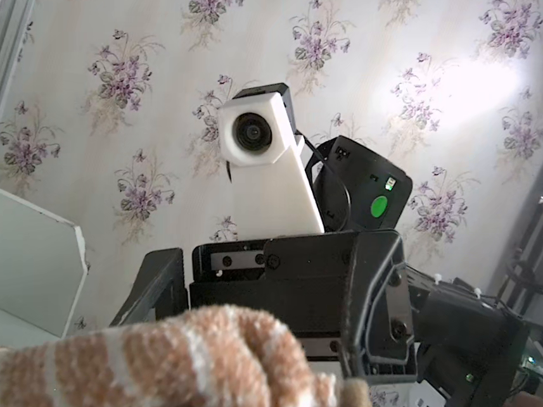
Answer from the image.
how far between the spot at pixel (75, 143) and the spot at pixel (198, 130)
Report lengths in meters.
0.238 m

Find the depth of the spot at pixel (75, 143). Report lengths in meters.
0.825 m

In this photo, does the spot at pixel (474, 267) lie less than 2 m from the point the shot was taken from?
yep

